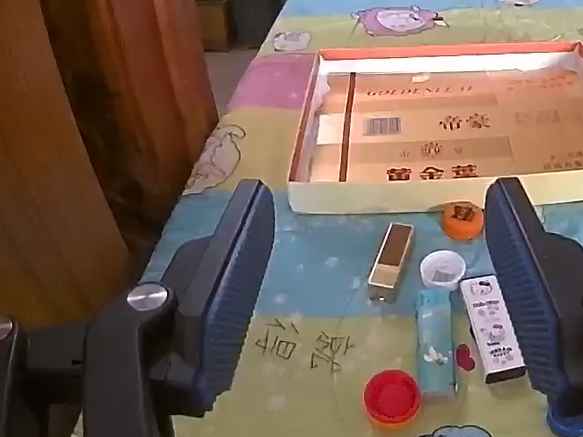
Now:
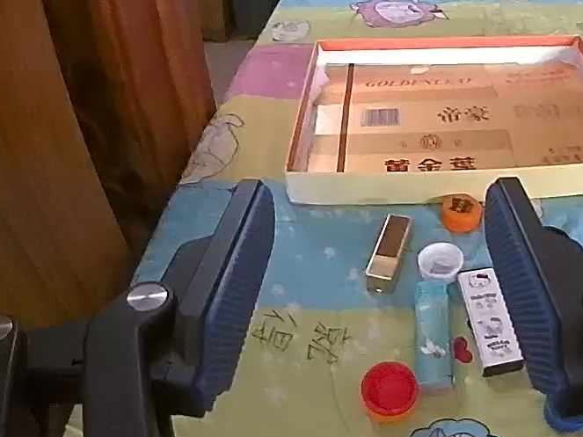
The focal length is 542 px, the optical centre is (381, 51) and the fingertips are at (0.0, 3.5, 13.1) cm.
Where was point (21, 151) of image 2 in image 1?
[28, 163]
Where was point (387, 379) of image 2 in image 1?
[389, 387]
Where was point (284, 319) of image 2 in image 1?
[287, 328]
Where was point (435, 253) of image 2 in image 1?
[437, 261]
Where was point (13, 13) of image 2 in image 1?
[14, 23]
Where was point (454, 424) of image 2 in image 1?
[457, 431]
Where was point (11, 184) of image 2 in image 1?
[19, 195]
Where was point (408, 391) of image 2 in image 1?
[411, 398]
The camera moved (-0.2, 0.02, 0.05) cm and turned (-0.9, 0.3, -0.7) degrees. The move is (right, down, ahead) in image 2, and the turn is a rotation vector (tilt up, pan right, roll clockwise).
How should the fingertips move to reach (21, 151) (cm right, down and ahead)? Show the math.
Match in image 1: (28, 163)
Lens distortion: too large to triangulate
Depth: about 25.6 cm
Right of the camera: about -20.6 cm
Down from the camera: about 5.7 cm
Offset = (right, down, depth) - fingertips = (-20.6, 5.7, 25.6) - (0.0, 3.5, 13.1) = (-20.6, 2.2, 12.5) cm
Would closing now pinch that exact spot? no
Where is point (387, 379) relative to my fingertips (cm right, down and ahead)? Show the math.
Match in image 1: (389, 387)
Lens distortion: too large to triangulate
Depth: about 25.5 cm
Right of the camera: about 0.3 cm
Down from the camera: about 17.8 cm
Offset = (right, down, depth) - fingertips = (0.3, 17.8, 25.5) - (0.0, 3.5, 13.1) = (0.3, 14.3, 12.4) cm
Would closing now pinch that exact spot? no
